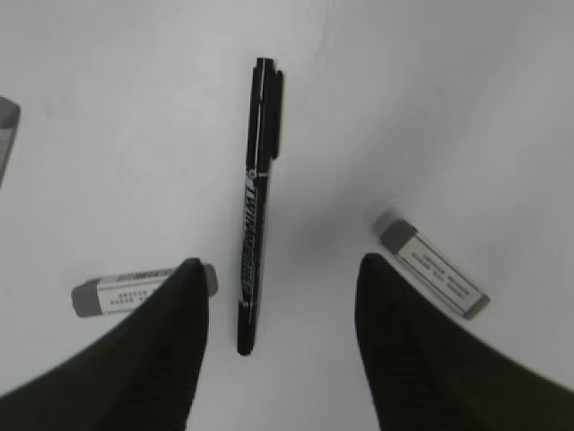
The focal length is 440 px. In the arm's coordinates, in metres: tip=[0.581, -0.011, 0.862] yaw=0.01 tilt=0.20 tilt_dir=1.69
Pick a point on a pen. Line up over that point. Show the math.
Pen: pixel (259, 197)
Spot straight below the gripper: (285, 208)
Error right in the image ≈ -0.011 m
Error up in the image ≈ 0.007 m
Image right, in the arm's axes = (cos(yaw), sin(yaw)) = (cos(0.01), sin(0.01)) = (1.000, 0.010)
Image up, in the arm's axes = (-sin(yaw), cos(yaw)) = (-0.010, 1.000)
Move = error right × image right + error up × image up = -0.011 × (1.000, 0.010) + 0.007 × (-0.010, 1.000) = (-0.011, 0.007) m
Goal = tip + move = (0.581, -0.011) + (-0.011, 0.007) = (0.570, -0.004) m
Distance to move = √((-0.011)² + 0.007²) = 0.013 m
Lined up to begin with (within 0.02 m)? 0.013 < 0.02, so yes
